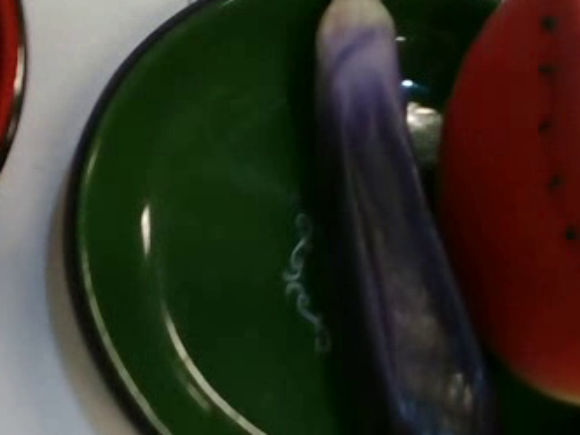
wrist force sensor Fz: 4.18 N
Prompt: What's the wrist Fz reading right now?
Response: Wrist Fz is reading 4.18 N.

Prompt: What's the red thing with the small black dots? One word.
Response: Watermelon

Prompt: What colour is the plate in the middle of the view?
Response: The plate is green.

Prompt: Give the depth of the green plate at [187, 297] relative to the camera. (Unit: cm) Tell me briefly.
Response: I'd say 38 cm.

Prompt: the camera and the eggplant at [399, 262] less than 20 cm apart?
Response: no

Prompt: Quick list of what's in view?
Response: Green plate, eggplant, watermelon slice, red object edge, white surface

